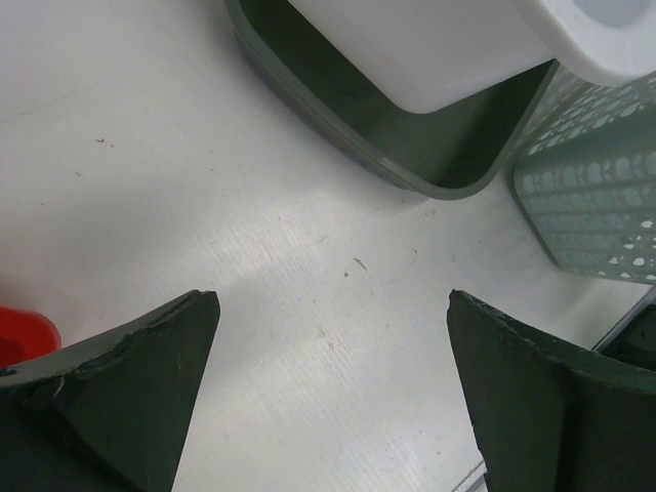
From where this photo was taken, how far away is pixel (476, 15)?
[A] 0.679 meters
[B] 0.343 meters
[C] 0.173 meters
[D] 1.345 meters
C

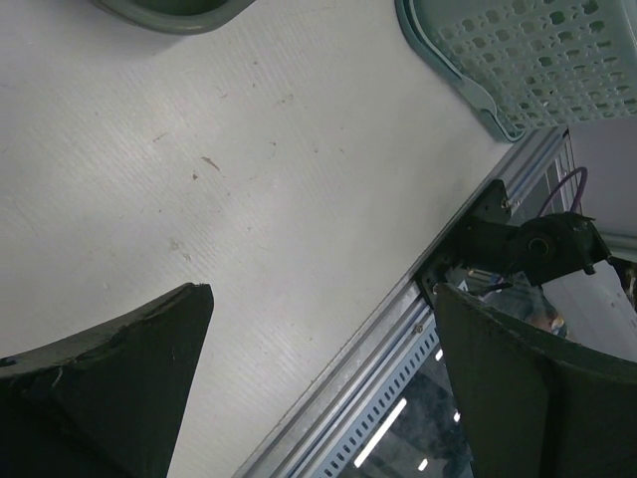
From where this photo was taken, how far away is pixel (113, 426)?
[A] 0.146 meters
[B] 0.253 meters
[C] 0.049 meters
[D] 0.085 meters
D

